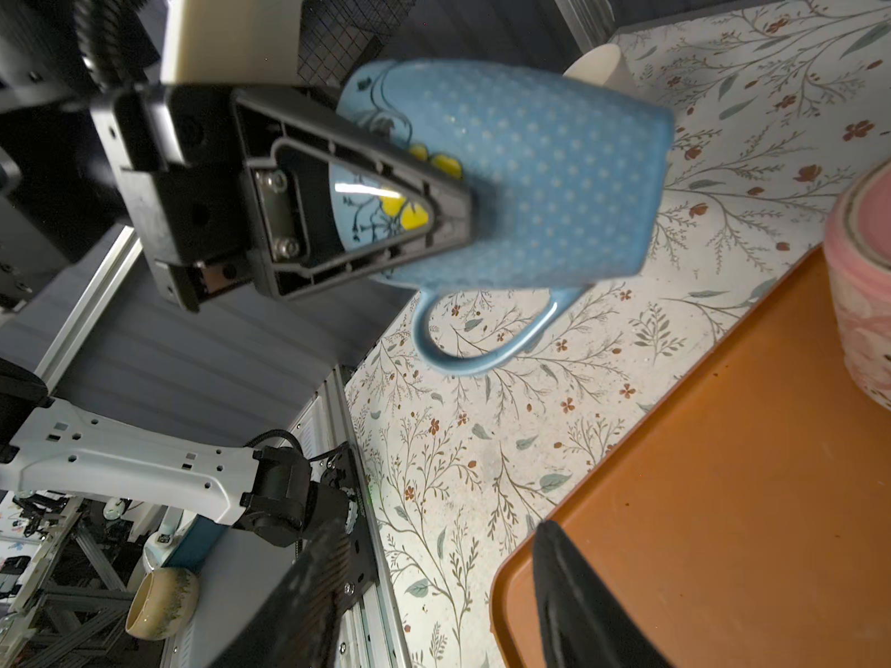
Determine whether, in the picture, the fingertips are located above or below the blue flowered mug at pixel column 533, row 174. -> Below
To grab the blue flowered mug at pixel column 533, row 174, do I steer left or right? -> Right
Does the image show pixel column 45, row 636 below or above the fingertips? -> Below
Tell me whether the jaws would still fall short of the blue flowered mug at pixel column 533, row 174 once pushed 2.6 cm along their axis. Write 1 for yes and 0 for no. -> 1
